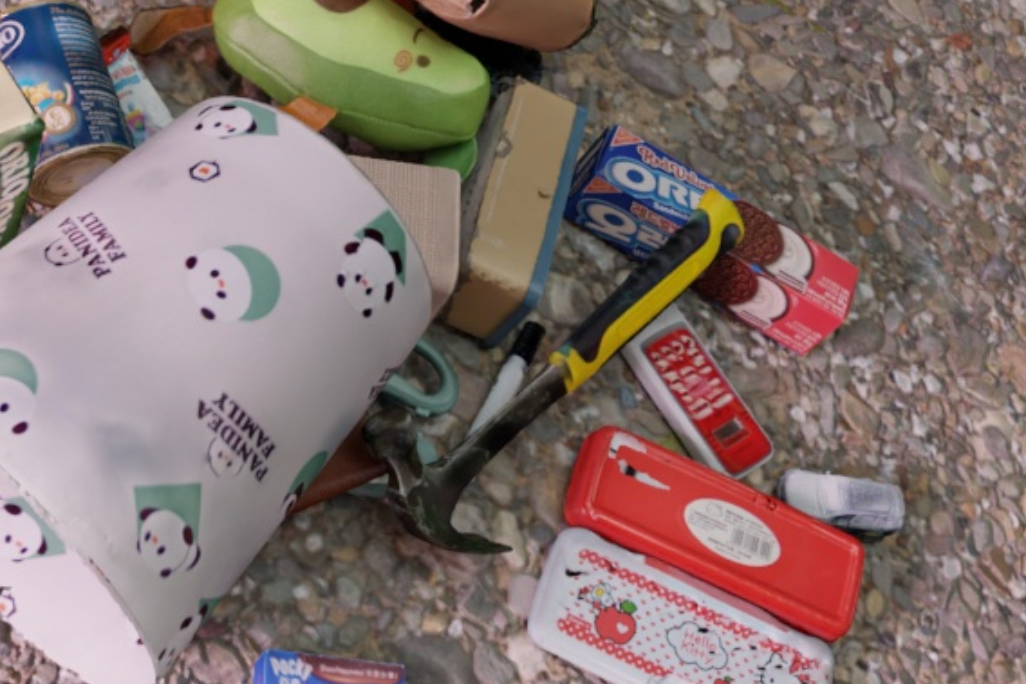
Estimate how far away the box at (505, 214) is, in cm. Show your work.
Edges: (543, 87), (478, 342)
Physical span: about 17.5 cm
Span in pixels = sqrt((543 - 478)^2 + (342 - 87)^2) = 263 px
Focal length: about 1660 px
Depth = focal length * physical span / span in pixels = 1660 * 17.5 / 263 = 110.5 cm
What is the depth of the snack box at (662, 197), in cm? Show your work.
Edges: (580, 163), (846, 319)
Physical span: about 21.7 cm
Span in pixels = sqrt((846 - 580)^2 + (319 - 163)^2) = 308 px
Depth = focal length * physical span / span in pixels = 1660 * 21.7 / 308 = 117.0 cm
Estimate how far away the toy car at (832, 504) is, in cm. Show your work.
Edges: (777, 489), (905, 518)
Physical span: about 8.8 cm
Span in pixels = sqrt((905 - 777)^2 + (518 - 489)^2) = 131 px
Depth = focal length * physical span / span in pixels = 1660 * 8.8 / 131 = 111.5 cm
